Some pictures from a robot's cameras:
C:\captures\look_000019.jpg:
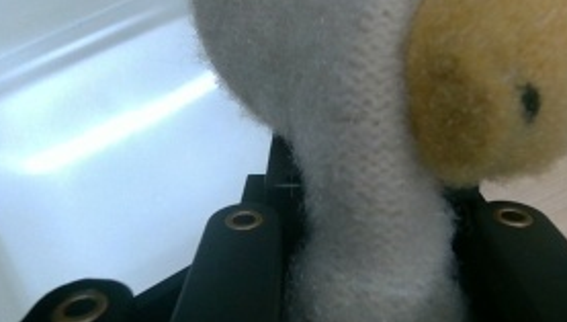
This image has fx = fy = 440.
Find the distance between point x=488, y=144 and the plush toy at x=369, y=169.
19 millimetres
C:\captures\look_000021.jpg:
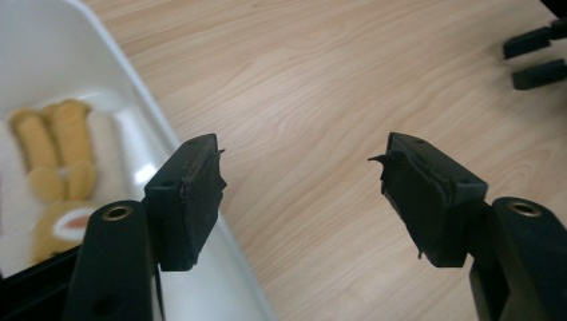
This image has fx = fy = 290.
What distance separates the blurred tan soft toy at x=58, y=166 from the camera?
208 millimetres
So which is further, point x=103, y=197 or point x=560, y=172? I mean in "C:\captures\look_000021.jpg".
point x=560, y=172
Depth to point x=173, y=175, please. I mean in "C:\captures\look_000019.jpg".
277 millimetres
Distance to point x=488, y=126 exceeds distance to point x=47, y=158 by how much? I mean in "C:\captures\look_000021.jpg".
105 millimetres
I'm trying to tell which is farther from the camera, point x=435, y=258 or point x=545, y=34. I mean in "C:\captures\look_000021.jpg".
point x=545, y=34
